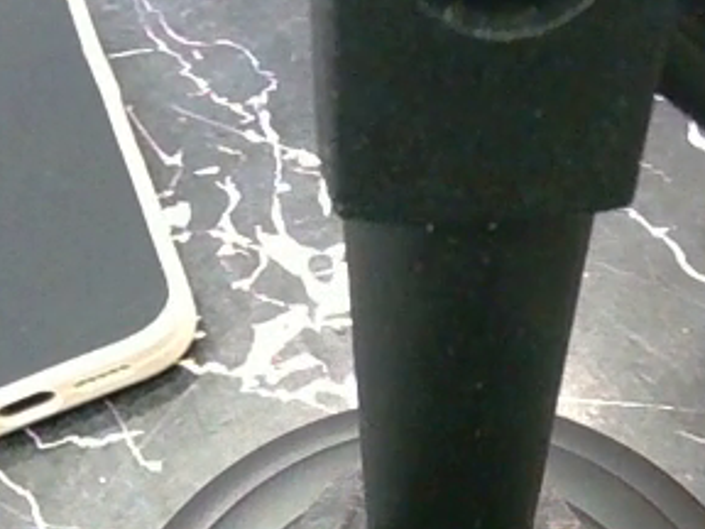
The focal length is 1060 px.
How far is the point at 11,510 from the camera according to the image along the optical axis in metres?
0.213

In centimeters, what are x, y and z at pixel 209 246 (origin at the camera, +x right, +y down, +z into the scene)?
(-3.2, -0.4, 25.2)

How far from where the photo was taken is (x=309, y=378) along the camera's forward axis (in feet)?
0.728

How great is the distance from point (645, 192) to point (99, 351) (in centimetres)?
12.5

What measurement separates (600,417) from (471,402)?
13.0 cm

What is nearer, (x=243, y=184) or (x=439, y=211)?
(x=439, y=211)

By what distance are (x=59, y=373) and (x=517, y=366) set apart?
159 mm

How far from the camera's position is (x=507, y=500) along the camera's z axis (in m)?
0.092

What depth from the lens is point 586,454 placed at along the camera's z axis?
0.179 meters

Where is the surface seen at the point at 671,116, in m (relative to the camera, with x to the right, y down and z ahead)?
(0.078, -0.036, 0.255)

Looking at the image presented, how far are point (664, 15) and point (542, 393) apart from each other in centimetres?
3.6

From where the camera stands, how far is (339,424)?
189 millimetres

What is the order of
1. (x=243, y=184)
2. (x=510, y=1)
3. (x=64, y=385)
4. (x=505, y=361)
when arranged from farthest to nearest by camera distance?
1. (x=243, y=184)
2. (x=64, y=385)
3. (x=505, y=361)
4. (x=510, y=1)

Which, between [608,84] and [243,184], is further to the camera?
[243,184]

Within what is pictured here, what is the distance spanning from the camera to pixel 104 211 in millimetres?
252

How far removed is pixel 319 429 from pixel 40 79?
0.145 meters

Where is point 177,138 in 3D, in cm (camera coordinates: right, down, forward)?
(-4.3, -3.1, 28.1)

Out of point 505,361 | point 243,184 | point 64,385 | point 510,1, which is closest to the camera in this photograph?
point 510,1

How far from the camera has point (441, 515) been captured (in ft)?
0.305

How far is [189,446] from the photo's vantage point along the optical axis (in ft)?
0.707

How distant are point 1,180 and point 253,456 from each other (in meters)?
0.116

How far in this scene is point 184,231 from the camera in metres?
0.257
